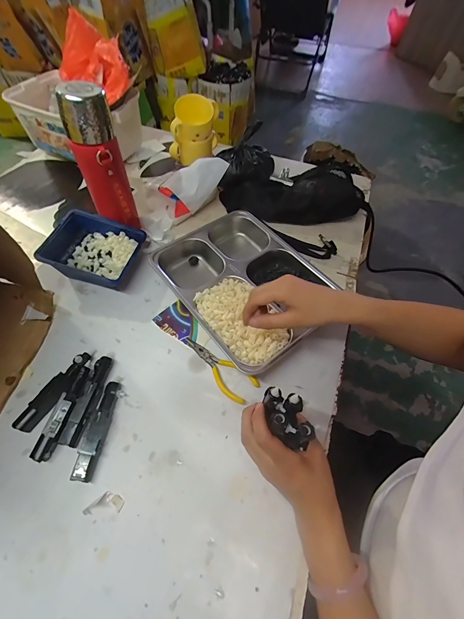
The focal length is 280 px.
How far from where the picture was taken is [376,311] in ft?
1.102

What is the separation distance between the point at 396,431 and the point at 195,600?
99.4 centimetres

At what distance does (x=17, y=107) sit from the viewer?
0.567 metres

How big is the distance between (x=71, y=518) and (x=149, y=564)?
10.4cm

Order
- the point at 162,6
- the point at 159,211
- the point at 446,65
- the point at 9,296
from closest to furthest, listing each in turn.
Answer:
the point at 9,296 < the point at 159,211 < the point at 162,6 < the point at 446,65

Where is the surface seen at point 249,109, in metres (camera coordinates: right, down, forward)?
(0.101, -1.182, 1.669)

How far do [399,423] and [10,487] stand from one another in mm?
1153

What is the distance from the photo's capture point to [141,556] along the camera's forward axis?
31.3cm

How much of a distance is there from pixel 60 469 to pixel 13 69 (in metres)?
2.069

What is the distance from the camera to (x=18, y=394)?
1.303 feet

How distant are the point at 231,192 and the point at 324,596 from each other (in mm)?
618

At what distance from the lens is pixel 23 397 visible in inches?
15.59

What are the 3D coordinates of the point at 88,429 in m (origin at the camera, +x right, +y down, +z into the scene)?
(-0.187, 0.157, 0.368)

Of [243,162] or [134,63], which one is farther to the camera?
[134,63]

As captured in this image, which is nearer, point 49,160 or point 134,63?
point 49,160

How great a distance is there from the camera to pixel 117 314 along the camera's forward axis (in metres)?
0.454

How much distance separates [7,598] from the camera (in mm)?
293

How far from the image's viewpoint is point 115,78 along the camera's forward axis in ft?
1.771

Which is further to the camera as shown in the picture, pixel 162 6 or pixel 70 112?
pixel 162 6

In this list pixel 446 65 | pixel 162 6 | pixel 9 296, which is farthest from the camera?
pixel 446 65

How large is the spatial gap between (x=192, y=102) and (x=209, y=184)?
0.550 feet

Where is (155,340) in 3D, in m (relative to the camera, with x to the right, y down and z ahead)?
(-0.119, 0.049, 0.439)

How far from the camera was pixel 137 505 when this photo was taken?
336mm
